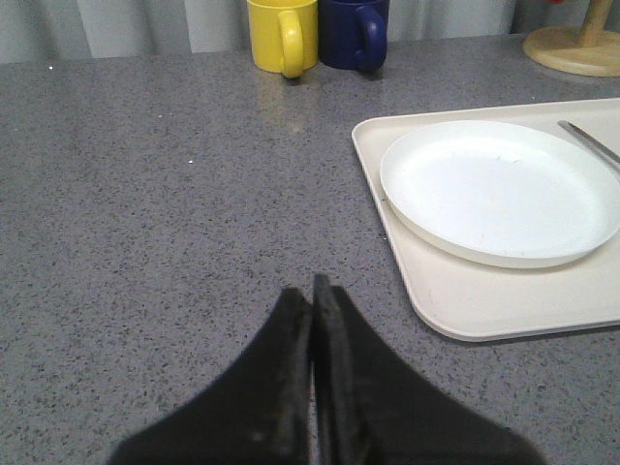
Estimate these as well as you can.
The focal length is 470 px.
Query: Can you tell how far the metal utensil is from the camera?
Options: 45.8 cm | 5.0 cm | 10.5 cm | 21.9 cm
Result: 45.8 cm
